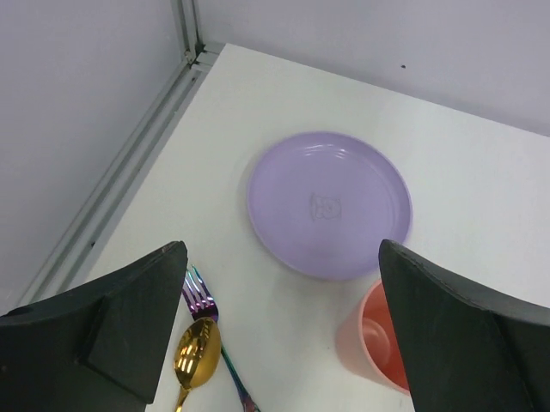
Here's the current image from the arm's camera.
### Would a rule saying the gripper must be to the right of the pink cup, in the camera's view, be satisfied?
no

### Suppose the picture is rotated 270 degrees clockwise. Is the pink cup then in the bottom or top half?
top

